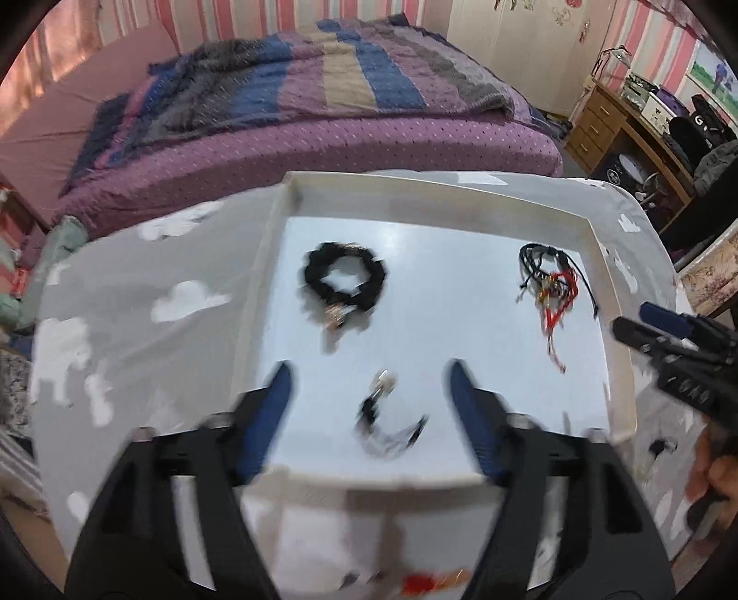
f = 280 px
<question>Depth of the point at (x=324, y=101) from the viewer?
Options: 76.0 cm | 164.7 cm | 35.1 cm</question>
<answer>76.0 cm</answer>
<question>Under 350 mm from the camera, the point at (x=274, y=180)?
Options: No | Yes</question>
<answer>No</answer>
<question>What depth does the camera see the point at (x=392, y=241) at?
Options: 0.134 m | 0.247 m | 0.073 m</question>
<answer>0.247 m</answer>
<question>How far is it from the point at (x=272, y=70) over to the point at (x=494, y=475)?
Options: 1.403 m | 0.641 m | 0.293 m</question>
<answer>1.403 m</answer>
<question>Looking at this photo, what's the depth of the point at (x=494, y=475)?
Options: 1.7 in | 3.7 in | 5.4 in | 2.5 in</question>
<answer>2.5 in</answer>
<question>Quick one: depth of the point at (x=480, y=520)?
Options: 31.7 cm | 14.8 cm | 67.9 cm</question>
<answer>14.8 cm</answer>
